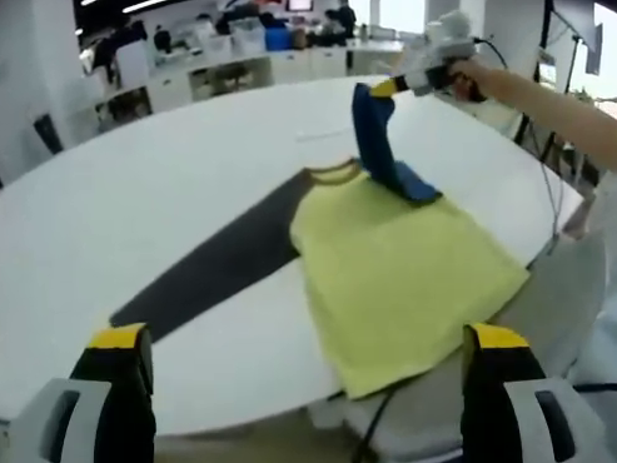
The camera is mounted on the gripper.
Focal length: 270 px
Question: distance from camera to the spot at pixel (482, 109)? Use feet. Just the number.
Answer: 10.4

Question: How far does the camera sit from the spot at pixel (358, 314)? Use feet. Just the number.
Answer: 1.1

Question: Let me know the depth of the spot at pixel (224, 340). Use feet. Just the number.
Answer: 1.0

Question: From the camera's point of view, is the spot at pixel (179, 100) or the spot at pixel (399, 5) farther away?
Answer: spot at pixel (399, 5)

